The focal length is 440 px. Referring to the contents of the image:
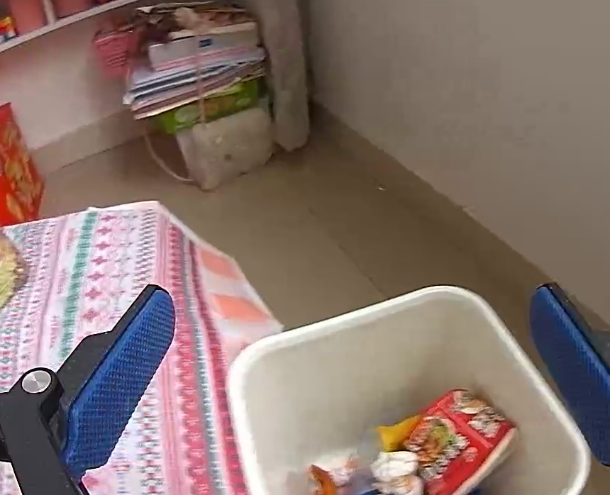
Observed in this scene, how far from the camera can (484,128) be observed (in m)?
0.57

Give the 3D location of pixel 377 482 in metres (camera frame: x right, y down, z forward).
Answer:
(0.065, 0.241, 0.393)

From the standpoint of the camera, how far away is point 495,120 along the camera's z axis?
0.55 metres

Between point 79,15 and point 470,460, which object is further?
point 79,15

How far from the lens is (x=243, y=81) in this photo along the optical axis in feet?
2.96

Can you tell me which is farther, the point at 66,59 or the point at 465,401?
the point at 66,59

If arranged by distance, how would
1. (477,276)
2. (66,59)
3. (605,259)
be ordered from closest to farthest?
(605,259)
(477,276)
(66,59)

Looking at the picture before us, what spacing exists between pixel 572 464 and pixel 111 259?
0.48 metres

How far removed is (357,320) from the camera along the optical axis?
0.37 m

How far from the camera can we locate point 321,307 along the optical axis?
722 mm

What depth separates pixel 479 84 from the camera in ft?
1.77

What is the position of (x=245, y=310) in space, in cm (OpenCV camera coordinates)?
(-6.9, 7.4, 50.1)

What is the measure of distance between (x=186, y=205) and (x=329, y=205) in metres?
0.33

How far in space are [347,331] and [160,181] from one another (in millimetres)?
832

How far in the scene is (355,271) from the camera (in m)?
0.77

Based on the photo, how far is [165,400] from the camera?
1.096 feet

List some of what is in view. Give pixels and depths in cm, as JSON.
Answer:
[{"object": "bin", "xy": [396, 427], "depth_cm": 42.6}]

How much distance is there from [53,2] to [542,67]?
1063mm
